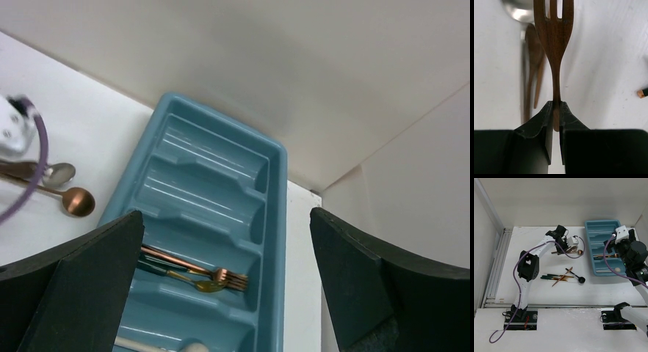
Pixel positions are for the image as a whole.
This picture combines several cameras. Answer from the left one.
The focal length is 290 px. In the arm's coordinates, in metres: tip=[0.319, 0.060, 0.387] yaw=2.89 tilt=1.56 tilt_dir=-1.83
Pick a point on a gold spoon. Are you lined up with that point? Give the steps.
Gold spoon: at (206, 285)
Spot straight below the gripper: (117, 340)
Gap right in the picture ≈ 0.118 m
Gap up in the picture ≈ 0.088 m
Picture right, in the arm's axes = (cos(yaw), sin(yaw)) = (cos(2.89), sin(2.89)) = (-0.969, 0.249)
Picture up, in the arm's axes = (-sin(yaw), cos(yaw)) = (-0.249, -0.969)
Move = gap right · picture right + gap up · picture up = 0.118 · (-0.969, 0.249) + 0.088 · (-0.249, -0.969) = (-0.136, -0.056) m
Goal = tip + move = (0.319, 0.060) + (-0.136, -0.056) = (0.183, 0.004) m
Length of the move = √((-0.136)² + (-0.056)²) = 0.147 m
Lined up (within 0.02 m)? 0.147 ≥ 0.02, so no
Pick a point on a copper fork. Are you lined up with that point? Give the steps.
Copper fork: at (224, 275)
Spot straight below the gripper: (117, 340)
Gap right in the picture ≈ 0.148 m
Gap up in the picture ≈ 0.109 m
Picture right, in the arm's axes = (cos(yaw), sin(yaw)) = (cos(2.89), sin(2.89)) = (-0.969, 0.249)
Picture up, in the arm's axes = (-sin(yaw), cos(yaw)) = (-0.249, -0.969)
Move = gap right · picture right + gap up · picture up = 0.148 · (-0.969, 0.249) + 0.109 · (-0.249, -0.969) = (-0.171, -0.069) m
Goal = tip + move = (0.319, 0.060) + (-0.171, -0.069) = (0.148, -0.009) m
Length of the move = √((-0.171)² + (-0.069)²) = 0.184 m
Lined up (within 0.02 m)? 0.184 ≥ 0.02, so no
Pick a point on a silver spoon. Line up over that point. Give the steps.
Silver spoon: at (59, 174)
Spot straight below the gripper: (117, 340)
Gap right in the picture ≈ -0.154 m
Gap up in the picture ≈ 0.230 m
Picture right, in the arm's axes = (cos(yaw), sin(yaw)) = (cos(2.89), sin(2.89)) = (-0.969, 0.249)
Picture up, in the arm's axes = (-sin(yaw), cos(yaw)) = (-0.249, -0.969)
Move = gap right · picture right + gap up · picture up = -0.154 · (-0.969, 0.249) + 0.230 · (-0.249, -0.969) = (0.092, -0.261) m
Goal = tip + move = (0.319, 0.060) + (0.092, -0.261) = (0.411, -0.201) m
Length of the move = √(0.092² + (-0.261)²) = 0.277 m
Lined up already (within 0.02 m)? 0.277 ≥ 0.02, so no
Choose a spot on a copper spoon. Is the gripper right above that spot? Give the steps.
Copper spoon: at (77, 201)
Spot straight below the gripper: (117, 340)
Gap right in the picture ≈ -0.113 m
Gap up in the picture ≈ 0.191 m
Picture right, in the arm's axes = (cos(yaw), sin(yaw)) = (cos(2.89), sin(2.89)) = (-0.969, 0.249)
Picture up, in the arm's axes = (-sin(yaw), cos(yaw)) = (-0.249, -0.969)
Move = gap right · picture right + gap up · picture up = -0.113 · (-0.969, 0.249) + 0.191 · (-0.249, -0.969) = (0.062, -0.213) m
Goal = tip + move = (0.319, 0.060) + (0.062, -0.213) = (0.381, -0.153) m
Length of the move = √(0.062² + (-0.213)²) = 0.222 m
Lined up (within 0.02 m)? 0.222 ≥ 0.02, so no
